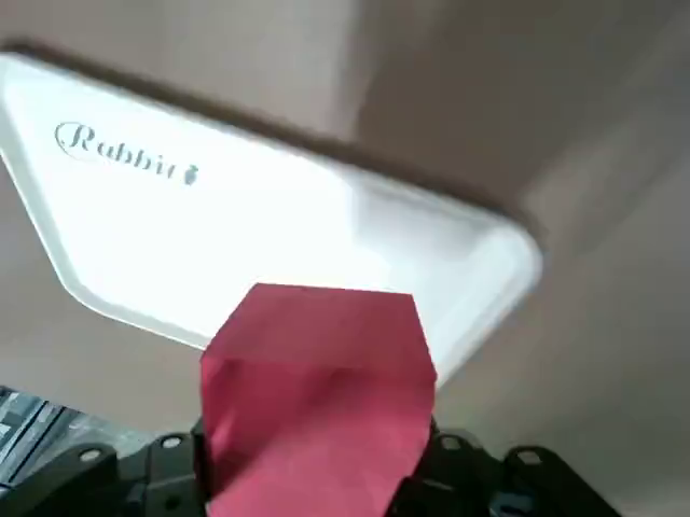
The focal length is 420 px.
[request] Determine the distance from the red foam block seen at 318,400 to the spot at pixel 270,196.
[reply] 147 millimetres
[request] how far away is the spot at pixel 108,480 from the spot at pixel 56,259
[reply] 280 millimetres
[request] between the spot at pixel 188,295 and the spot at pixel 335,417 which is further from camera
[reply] The spot at pixel 188,295
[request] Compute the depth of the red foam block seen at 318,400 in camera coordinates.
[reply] 107 millimetres
